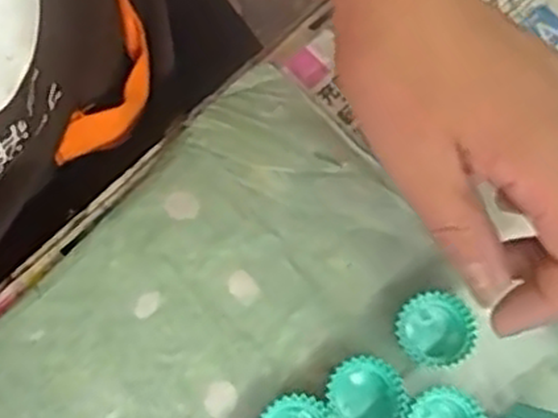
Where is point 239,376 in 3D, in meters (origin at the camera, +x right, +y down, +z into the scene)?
(-0.018, 0.071, 0.351)

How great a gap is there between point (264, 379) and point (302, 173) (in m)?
0.09

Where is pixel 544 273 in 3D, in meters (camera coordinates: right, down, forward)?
(0.094, 0.023, 0.314)

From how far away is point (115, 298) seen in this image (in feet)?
1.15

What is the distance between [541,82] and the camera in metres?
0.30

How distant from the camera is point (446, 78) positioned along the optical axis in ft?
0.97

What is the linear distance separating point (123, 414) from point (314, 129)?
152 mm

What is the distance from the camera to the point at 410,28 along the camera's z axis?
0.30 meters

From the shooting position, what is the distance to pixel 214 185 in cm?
36.4

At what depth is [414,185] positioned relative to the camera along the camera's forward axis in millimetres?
309

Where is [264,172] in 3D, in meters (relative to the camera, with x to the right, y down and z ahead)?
(-0.008, -0.017, 0.372)

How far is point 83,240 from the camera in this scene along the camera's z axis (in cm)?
35.4

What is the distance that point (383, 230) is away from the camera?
374 millimetres

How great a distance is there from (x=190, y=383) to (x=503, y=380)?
135 millimetres

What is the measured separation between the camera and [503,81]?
29.7 cm

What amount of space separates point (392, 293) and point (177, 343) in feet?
0.32
